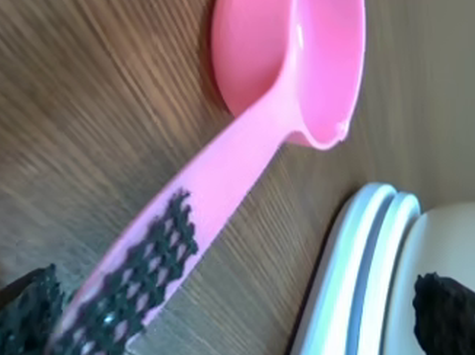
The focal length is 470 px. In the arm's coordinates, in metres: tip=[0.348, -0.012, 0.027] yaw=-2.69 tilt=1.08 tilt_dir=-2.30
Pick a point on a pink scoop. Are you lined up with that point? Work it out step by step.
Pink scoop: pixel (289, 13)
Spot straight below the gripper: (87, 253)
Gap right in the picture ≈ 0.040 m
Gap up in the picture ≈ 0.062 m
Picture right, in the arm's axes = (cos(yaw), sin(yaw)) = (cos(-2.69), sin(-2.69)) = (-0.900, -0.436)
Picture up, in the arm's axes = (-sin(yaw), cos(yaw)) = (0.436, -0.900)
Move = gap right · picture right + gap up · picture up = 0.040 · (-0.900, -0.436) + 0.062 · (0.436, -0.900) = (-0.009, -0.073) m
New position = tip + move = (0.348, -0.012) + (-0.009, -0.073) = (0.339, -0.085) m
Distance to move = √((-0.009)² + (-0.073)²) = 0.074 m
Lined up (within 0.02 m)? 0.074 ≥ 0.02, so no
